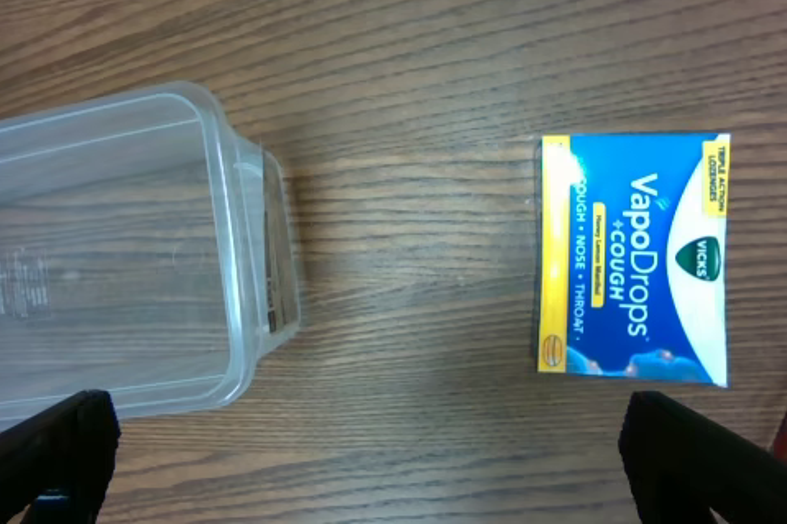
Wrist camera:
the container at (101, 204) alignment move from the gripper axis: 16.7 cm left, 5.6 cm down
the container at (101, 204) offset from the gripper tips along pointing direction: 23.9 cm
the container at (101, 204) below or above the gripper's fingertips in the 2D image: above
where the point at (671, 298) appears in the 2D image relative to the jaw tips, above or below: above
